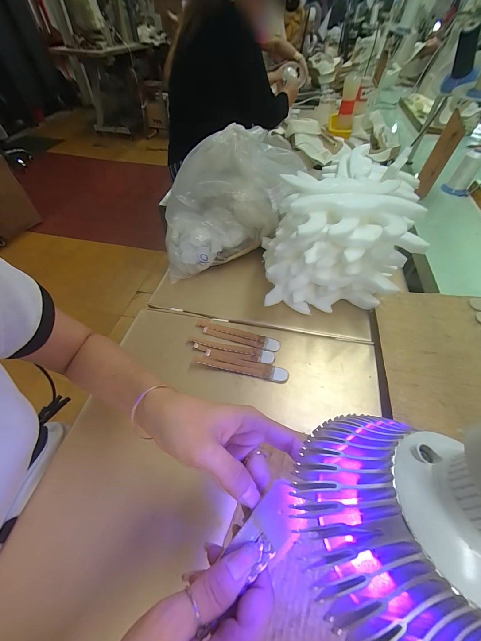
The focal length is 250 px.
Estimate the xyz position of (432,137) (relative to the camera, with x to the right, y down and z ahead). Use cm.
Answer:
(67.4, -64.3, 89.2)

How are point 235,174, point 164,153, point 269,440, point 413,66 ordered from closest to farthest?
point 269,440, point 235,174, point 413,66, point 164,153

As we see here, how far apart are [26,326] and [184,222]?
1.139ft

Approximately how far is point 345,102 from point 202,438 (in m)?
1.311

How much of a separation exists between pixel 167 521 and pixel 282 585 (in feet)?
0.445

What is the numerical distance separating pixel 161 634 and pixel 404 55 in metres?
2.261

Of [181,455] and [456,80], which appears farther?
[456,80]

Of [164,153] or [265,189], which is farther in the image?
[164,153]

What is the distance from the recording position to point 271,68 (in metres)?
1.411

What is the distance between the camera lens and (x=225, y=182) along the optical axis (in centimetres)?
49.2

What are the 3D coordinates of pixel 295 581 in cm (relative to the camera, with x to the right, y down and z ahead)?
(5.3, 25.5, 24.9)

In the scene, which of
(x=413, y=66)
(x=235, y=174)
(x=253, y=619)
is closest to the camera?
(x=253, y=619)

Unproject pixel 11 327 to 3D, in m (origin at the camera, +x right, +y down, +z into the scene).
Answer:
(-0.215, 0.006, 0.239)

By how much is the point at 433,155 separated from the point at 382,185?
1.103 ft

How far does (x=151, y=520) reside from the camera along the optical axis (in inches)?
11.73

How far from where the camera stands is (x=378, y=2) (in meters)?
1.264

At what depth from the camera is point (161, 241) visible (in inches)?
80.08

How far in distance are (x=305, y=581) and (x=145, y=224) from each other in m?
2.259

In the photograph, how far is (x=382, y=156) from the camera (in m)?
0.862

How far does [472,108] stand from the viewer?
909 mm

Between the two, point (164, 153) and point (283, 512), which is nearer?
point (283, 512)

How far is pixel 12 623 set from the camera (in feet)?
0.821

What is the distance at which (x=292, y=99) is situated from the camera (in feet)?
3.384
